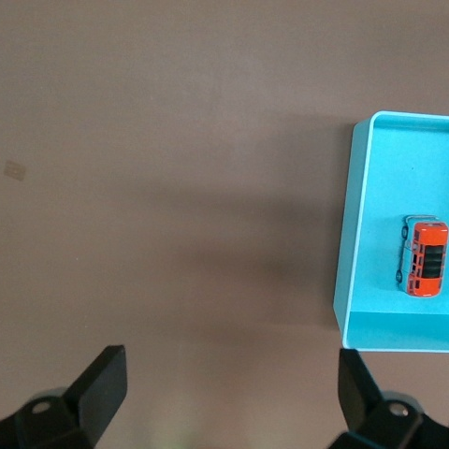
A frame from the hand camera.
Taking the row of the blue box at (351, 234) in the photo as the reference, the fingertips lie below it.
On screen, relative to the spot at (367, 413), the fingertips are higher.
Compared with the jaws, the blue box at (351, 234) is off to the right.
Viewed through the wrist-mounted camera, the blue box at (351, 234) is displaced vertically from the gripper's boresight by 1 centimetre up.
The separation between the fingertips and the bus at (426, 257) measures 43 centimetres.
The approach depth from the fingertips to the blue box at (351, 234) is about 32 centimetres.
